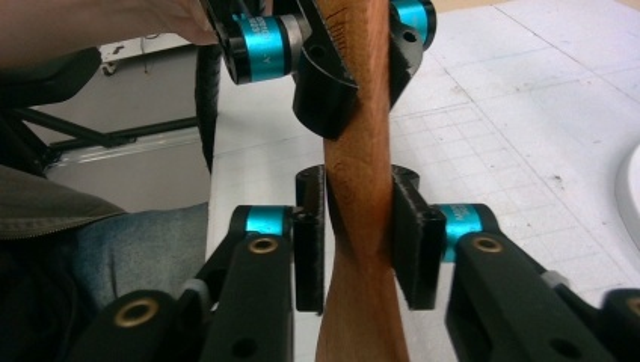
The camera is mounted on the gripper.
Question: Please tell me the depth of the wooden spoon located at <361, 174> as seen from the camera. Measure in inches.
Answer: Around 3.4 in.

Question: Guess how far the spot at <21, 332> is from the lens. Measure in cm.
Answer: Depth: 22.2 cm.

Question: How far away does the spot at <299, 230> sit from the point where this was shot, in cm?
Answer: Estimated at 7.6 cm.

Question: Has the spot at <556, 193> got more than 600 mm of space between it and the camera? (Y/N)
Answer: N

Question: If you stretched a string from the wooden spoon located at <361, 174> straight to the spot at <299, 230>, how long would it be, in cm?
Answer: Just about 2.2 cm.

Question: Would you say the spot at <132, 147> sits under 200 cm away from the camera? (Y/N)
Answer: Y

